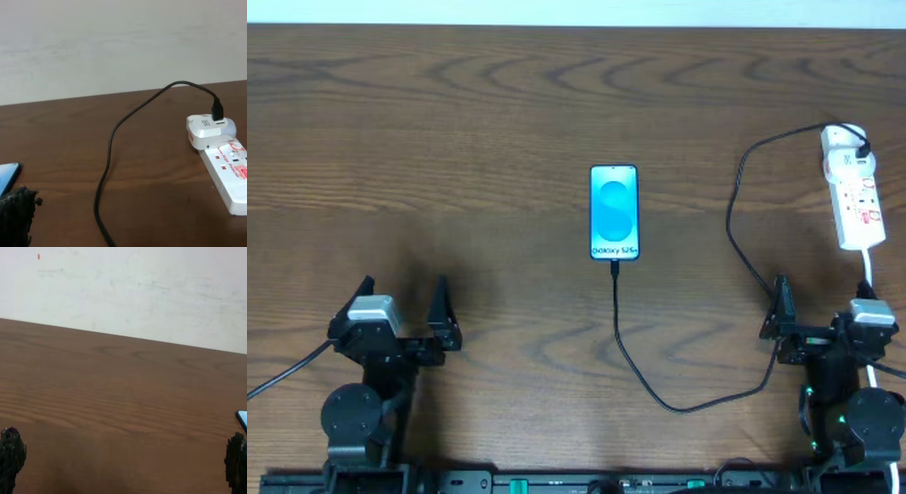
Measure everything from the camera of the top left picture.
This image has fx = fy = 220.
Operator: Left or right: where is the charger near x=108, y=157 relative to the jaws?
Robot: Left
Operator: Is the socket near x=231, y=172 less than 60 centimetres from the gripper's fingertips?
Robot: Yes
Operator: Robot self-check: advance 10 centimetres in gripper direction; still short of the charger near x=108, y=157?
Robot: Yes
